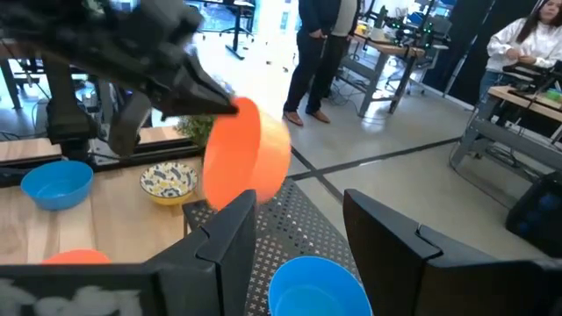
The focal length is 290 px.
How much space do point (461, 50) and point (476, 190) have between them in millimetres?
2883

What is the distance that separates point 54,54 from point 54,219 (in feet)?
1.453

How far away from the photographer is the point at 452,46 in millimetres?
4574

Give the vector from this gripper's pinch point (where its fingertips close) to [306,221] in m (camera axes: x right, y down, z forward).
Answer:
(0.034, 0.092, 0.377)

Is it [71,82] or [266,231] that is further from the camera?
[71,82]

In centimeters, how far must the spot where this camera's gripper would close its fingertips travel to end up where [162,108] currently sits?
21.8

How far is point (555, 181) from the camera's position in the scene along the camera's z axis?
2.043m

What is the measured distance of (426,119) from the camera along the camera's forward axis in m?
3.989

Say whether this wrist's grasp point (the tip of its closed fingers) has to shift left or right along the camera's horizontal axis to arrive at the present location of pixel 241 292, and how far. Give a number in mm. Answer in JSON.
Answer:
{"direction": "left", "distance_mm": 21}

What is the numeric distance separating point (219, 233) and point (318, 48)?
9.106 ft

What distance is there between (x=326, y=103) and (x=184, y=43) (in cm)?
368.2

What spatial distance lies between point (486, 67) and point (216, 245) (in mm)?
3805

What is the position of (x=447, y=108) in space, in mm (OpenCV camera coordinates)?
(2718, -783, 4599)

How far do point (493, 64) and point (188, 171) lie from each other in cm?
344.4

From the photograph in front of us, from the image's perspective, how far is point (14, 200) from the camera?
0.571 meters

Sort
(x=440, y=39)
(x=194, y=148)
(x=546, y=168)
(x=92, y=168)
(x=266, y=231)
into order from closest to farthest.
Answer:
(x=266, y=231) → (x=92, y=168) → (x=194, y=148) → (x=546, y=168) → (x=440, y=39)

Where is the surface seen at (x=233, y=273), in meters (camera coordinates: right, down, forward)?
(-0.012, 0.029, 0.071)

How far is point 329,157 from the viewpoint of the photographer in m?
2.715

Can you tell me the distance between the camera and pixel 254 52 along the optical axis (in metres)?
4.894

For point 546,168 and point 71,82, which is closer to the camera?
point 71,82

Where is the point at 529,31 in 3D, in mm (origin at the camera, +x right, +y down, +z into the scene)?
(2371, -1192, 2692)

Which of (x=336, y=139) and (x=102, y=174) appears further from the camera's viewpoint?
(x=336, y=139)

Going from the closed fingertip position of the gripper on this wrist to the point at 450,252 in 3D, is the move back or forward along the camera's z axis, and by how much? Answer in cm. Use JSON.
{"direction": "back", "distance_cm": 4.8}

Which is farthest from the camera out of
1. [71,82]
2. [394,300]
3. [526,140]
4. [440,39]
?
[440,39]

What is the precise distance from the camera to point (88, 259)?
45.8cm

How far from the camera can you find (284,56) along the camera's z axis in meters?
4.804

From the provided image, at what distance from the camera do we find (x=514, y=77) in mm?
2688
